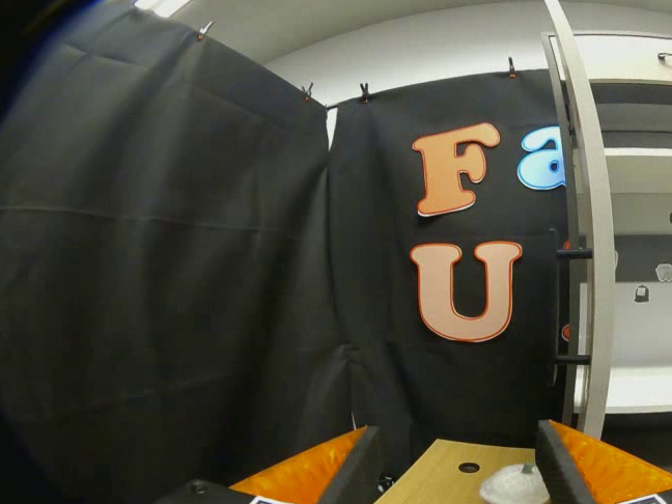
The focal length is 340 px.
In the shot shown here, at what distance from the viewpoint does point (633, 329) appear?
48.2 centimetres

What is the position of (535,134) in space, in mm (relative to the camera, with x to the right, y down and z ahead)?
(539, -408, 778)

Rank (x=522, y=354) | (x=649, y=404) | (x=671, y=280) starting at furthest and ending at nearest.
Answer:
(x=522, y=354) → (x=671, y=280) → (x=649, y=404)

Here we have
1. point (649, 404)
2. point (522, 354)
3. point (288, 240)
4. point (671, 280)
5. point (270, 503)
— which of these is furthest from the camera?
point (288, 240)

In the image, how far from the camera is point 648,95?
1.145ft

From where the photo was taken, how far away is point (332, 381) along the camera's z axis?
3.211 feet

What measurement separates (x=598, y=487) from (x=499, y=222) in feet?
2.85

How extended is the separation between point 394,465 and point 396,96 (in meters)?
1.50

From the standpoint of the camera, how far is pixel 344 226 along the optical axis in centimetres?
112.8

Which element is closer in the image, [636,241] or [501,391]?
[636,241]

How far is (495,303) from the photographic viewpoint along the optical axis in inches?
31.21

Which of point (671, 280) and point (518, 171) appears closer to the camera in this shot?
point (671, 280)

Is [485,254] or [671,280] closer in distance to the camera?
[671,280]

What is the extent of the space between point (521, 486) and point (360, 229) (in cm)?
93.1

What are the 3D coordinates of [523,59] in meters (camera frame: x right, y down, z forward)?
(0.614, -0.872, 0.929)

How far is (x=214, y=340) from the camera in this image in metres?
0.75

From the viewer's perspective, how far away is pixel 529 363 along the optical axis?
71.6 centimetres

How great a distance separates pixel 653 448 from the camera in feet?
1.03

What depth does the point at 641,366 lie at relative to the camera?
0.45m

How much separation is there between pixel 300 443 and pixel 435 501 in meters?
0.45

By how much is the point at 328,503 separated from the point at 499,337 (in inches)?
33.27

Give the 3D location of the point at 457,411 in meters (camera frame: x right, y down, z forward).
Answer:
(0.326, 0.535, 0.824)

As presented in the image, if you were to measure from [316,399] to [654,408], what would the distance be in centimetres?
88.1
